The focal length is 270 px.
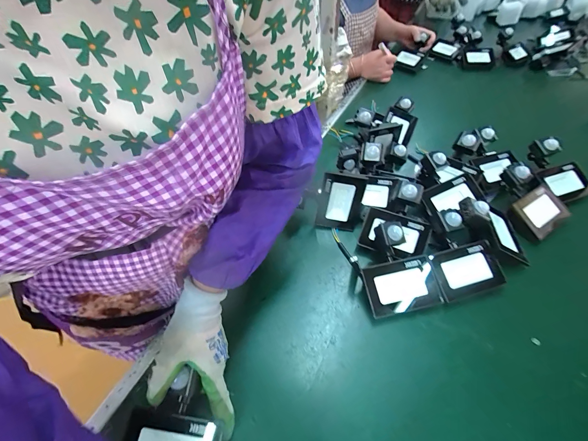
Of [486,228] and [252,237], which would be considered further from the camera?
[486,228]

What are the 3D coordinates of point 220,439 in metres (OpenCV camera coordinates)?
(-0.083, 0.245, 0.301)

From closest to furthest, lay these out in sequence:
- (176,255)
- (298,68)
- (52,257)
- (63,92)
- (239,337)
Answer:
(63,92), (52,257), (298,68), (176,255), (239,337)

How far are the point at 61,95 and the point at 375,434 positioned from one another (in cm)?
42.6

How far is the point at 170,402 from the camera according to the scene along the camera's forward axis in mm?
317

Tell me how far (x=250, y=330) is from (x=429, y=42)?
106.2 cm

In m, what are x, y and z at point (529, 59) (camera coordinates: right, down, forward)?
(0.801, -0.547, 0.917)

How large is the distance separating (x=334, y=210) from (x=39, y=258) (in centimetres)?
40.5

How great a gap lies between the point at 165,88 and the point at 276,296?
340mm

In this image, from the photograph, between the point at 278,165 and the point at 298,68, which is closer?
the point at 298,68

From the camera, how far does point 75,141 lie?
16.2cm

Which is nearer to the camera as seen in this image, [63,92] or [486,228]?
[63,92]

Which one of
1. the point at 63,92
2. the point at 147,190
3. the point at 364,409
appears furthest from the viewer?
the point at 364,409

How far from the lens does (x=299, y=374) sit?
14.24 inches

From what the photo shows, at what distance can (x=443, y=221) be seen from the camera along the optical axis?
428 mm

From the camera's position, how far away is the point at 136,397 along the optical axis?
350mm

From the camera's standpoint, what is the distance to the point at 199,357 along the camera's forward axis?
30.0cm

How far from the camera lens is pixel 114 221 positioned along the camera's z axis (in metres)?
0.196

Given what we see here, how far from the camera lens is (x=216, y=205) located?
0.739ft

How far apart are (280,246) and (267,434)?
0.874ft

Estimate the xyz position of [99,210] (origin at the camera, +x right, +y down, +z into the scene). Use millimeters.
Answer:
(-133, -7, 184)

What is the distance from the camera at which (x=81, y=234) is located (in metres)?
0.193

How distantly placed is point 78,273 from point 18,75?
206 mm
